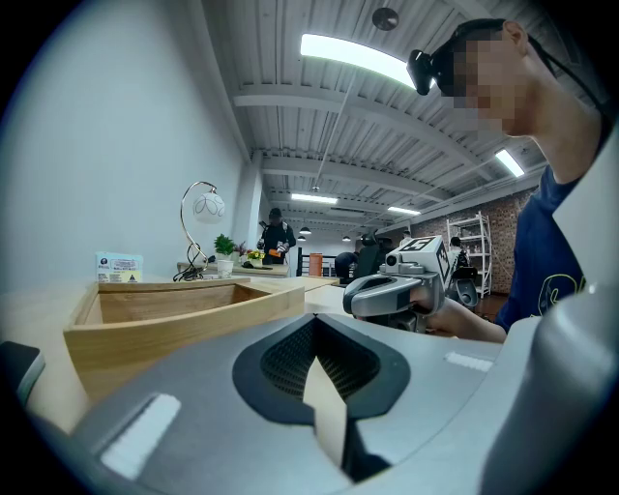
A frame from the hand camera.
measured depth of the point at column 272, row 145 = 2.32 m.
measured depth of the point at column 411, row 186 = 2.77 m.
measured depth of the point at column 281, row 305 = 0.23 m.
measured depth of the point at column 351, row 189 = 3.49 m.
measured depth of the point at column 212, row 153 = 1.32 m.
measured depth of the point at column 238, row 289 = 0.32 m.
